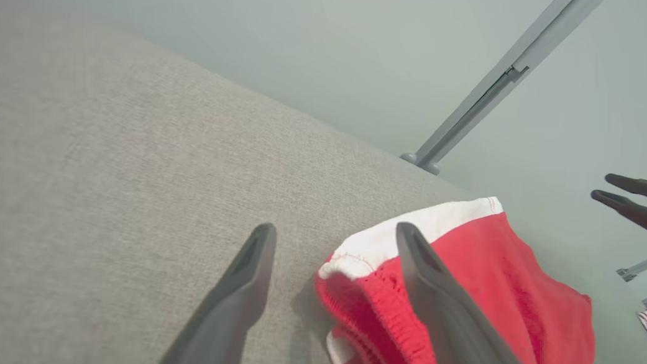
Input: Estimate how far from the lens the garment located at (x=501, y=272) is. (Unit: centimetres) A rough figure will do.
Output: Maybe 25cm.
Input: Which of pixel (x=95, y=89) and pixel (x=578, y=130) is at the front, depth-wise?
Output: Pixel (x=95, y=89) is nearer the lens.
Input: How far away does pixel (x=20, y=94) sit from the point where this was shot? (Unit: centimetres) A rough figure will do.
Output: Maybe 19cm.
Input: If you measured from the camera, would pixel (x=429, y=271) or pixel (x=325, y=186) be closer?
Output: Pixel (x=429, y=271) is nearer the lens.
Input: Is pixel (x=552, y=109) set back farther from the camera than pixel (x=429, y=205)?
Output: yes
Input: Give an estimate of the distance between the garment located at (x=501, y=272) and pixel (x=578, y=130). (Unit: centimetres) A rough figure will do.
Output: roughly 59cm
